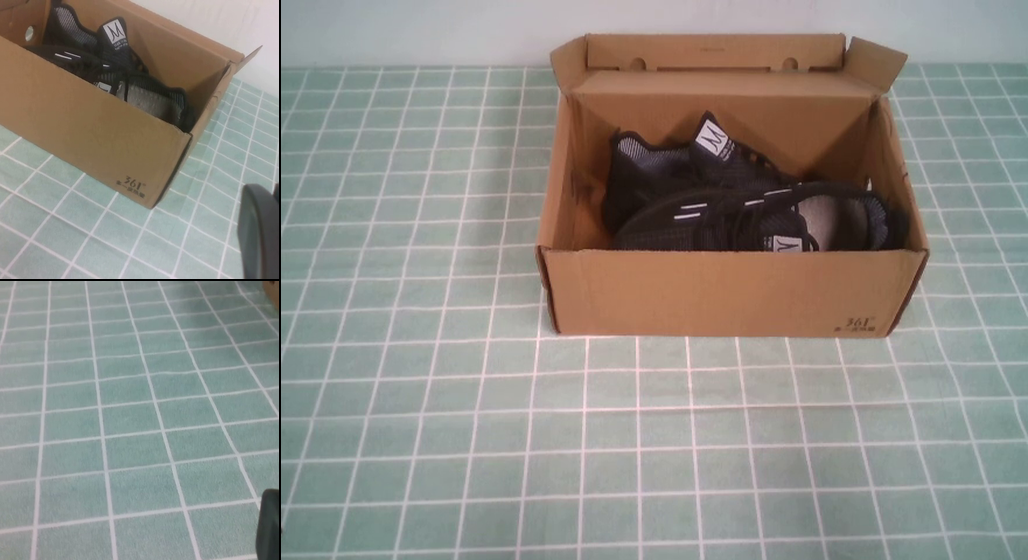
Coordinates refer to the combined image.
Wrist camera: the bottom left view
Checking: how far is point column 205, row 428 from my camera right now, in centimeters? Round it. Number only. 32
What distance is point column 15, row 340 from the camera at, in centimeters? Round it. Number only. 45
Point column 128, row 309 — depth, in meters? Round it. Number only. 0.49
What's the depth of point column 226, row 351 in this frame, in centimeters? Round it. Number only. 41
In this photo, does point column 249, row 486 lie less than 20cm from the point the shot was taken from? No.
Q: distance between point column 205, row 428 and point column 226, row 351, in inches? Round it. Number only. 5
